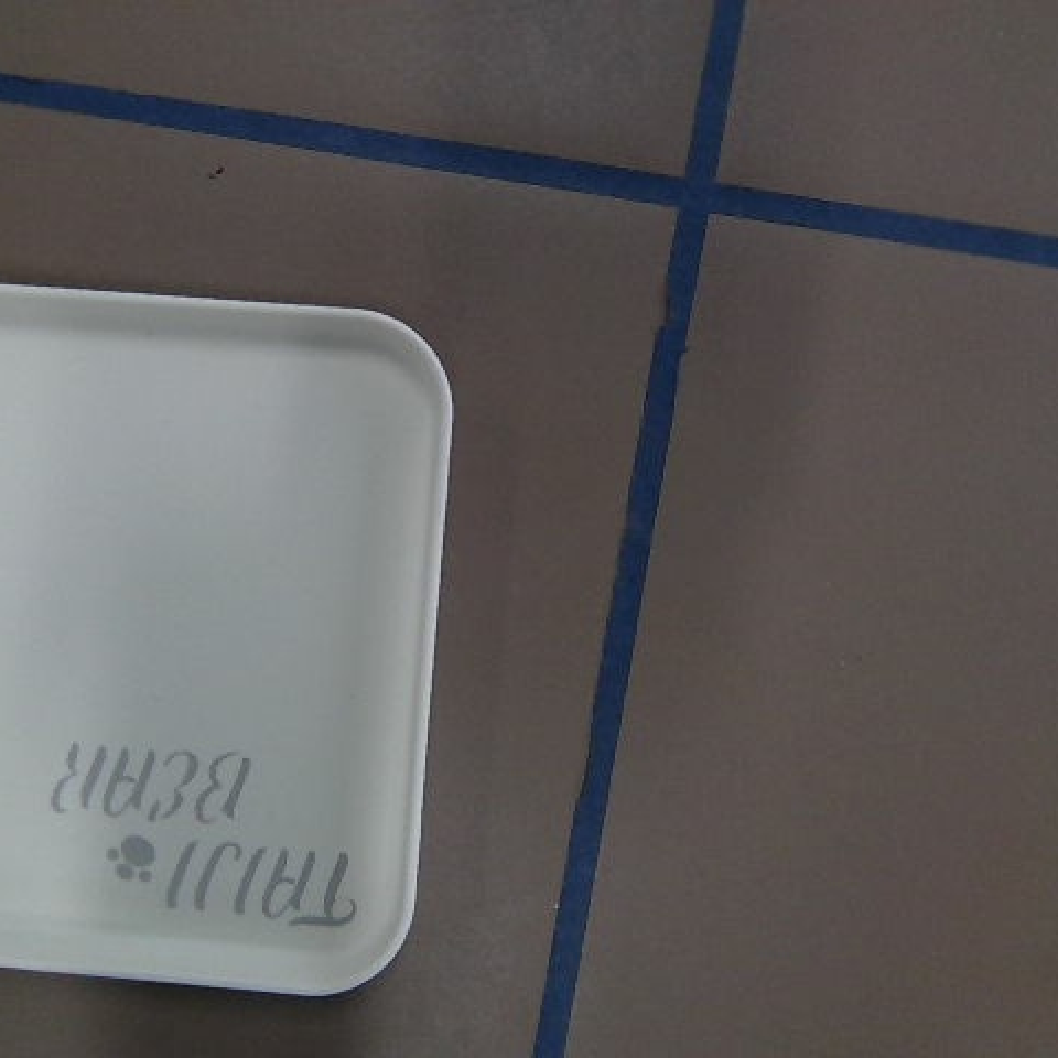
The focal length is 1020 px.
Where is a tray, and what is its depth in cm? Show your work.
Position in the image: (89, 556)
Endpoints: (49, 969), (96, 294)
Size in the image = √((96 - 49)² + (969 - 294)²) = 677 px
True size ≈ 22.6 cm
Distance from the camera = focal length · true size / size in the image = 1020 · 22.6 / 677 = 34.1 cm
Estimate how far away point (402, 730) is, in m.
0.341
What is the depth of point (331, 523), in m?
0.342
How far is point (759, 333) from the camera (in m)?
0.341
